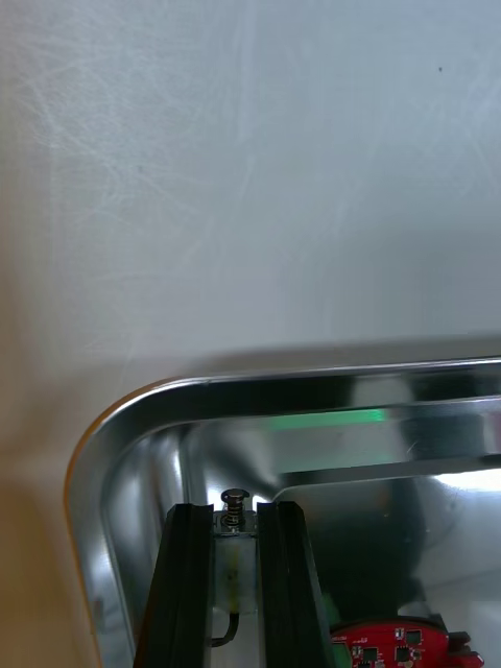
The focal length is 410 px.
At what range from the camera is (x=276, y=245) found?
0.122 metres

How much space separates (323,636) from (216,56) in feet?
0.425

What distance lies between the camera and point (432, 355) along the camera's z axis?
13.5 cm

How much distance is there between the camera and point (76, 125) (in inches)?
4.35

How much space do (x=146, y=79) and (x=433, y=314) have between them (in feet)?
0.357

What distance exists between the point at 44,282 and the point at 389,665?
201mm

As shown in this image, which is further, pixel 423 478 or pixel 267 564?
pixel 423 478

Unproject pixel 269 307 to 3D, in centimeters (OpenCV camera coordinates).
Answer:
(0.9, -0.5, 12.8)

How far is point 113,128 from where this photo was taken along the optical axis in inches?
4.37

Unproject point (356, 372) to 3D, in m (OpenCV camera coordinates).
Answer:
(0.029, 0.012, 0.103)

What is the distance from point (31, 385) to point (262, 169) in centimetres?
9.9

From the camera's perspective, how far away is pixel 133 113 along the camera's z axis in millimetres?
110

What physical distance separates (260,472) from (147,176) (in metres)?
0.104

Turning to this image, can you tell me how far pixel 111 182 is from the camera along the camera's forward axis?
0.378ft

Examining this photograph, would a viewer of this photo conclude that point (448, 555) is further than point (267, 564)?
Yes

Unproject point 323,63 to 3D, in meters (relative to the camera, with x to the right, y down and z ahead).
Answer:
(0.022, -0.069, 0.108)

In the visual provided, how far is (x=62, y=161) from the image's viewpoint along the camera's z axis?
0.113m

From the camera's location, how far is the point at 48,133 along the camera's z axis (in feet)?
0.363

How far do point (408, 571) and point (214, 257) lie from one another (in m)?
0.146

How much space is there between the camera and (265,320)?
0.129 meters

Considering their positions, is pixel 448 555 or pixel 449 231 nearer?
pixel 449 231

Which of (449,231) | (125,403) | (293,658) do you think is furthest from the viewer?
(449,231)

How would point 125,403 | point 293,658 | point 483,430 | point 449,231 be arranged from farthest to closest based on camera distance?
point 483,430 > point 449,231 > point 125,403 > point 293,658
